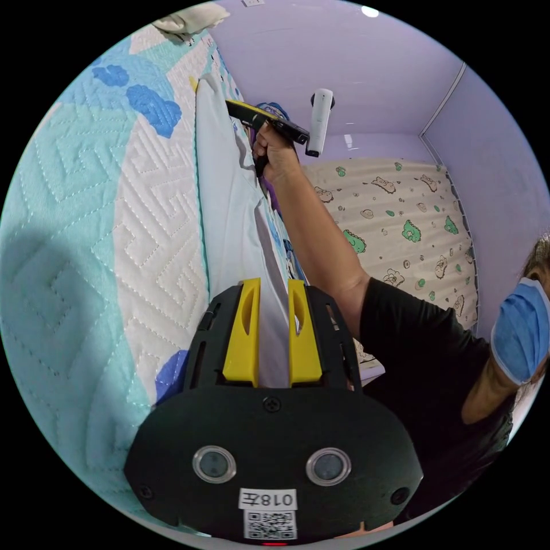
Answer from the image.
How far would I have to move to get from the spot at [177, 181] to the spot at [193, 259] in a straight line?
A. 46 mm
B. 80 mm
B. 80 mm
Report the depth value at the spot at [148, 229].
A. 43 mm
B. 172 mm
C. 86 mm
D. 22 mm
C. 86 mm
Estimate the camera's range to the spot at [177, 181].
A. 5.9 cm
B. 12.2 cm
B. 12.2 cm
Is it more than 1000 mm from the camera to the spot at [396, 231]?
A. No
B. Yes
B. Yes
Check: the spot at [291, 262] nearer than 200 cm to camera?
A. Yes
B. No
A. Yes
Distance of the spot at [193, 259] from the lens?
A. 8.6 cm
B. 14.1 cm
B. 14.1 cm
